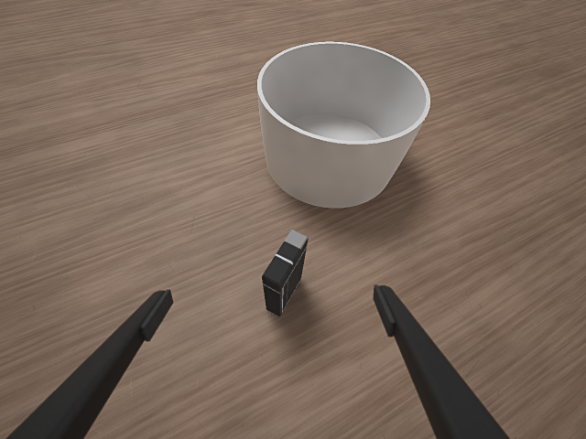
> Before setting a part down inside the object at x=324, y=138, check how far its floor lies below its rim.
63 mm
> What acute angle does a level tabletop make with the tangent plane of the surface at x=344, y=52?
90 degrees
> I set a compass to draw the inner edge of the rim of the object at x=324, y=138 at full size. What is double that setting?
111 mm
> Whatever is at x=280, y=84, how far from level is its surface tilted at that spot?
88 degrees
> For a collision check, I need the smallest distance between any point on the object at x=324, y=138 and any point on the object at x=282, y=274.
56 mm
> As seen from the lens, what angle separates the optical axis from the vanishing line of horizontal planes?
57 degrees
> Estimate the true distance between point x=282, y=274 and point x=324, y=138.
83 mm
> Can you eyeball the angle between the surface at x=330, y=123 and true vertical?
90 degrees
